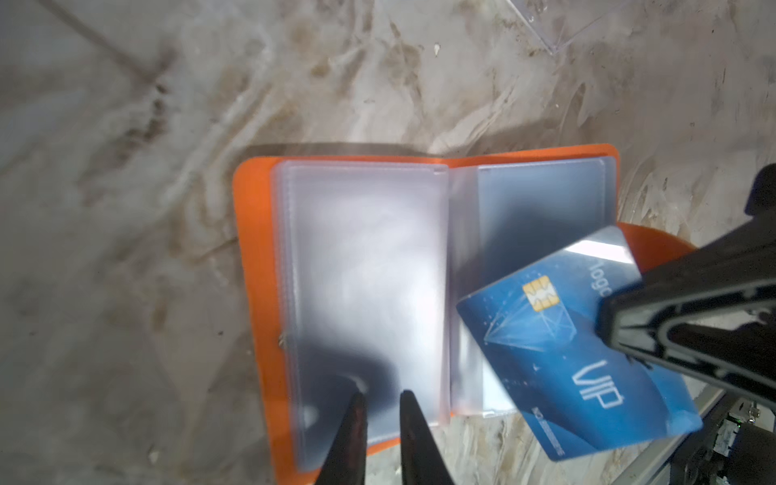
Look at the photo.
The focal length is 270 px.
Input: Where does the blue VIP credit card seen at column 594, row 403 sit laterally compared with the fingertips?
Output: 7.8 centimeters to the right
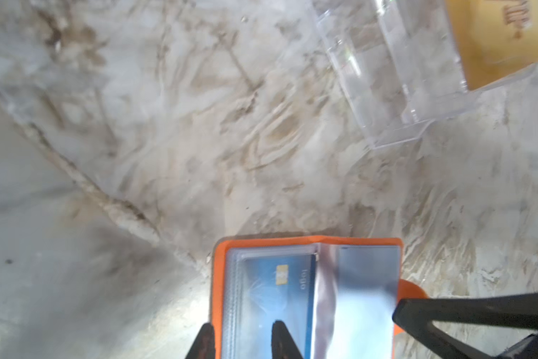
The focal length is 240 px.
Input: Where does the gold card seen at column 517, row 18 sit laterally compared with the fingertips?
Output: 16.4 centimeters to the right
